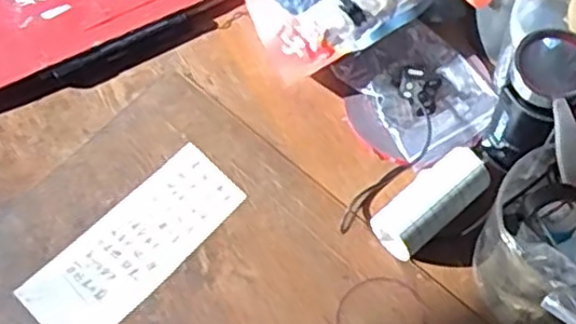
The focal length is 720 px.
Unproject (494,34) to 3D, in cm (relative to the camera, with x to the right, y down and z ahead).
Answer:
(18.9, -11.7, 65.3)

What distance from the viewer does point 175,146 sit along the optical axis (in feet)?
2.200

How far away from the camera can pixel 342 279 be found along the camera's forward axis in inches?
23.99

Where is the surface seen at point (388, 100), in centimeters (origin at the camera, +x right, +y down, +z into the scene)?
(9.4, -5.7, 66.7)

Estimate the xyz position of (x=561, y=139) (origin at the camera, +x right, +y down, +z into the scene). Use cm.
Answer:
(19.9, -1.6, 51.5)

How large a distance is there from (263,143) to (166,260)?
13.9 centimetres

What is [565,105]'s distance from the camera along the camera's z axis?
0.497 m

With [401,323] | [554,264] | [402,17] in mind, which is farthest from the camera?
[402,17]

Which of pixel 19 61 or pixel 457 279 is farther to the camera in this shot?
pixel 19 61

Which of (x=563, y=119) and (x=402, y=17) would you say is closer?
(x=563, y=119)

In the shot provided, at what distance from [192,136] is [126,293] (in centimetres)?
15.4

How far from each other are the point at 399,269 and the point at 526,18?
237mm

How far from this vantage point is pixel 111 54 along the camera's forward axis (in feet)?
2.319

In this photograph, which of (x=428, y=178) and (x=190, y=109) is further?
(x=190, y=109)

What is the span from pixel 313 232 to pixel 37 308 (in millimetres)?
236

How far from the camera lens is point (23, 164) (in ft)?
2.218

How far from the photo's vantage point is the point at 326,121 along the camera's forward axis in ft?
2.213

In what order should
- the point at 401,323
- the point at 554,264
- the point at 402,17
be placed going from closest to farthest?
the point at 554,264 < the point at 401,323 < the point at 402,17

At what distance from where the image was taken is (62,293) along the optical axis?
2.017 ft

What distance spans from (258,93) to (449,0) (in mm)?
202

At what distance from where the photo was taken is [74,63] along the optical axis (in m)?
0.703

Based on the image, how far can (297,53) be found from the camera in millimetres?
664

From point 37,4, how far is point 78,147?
157 mm
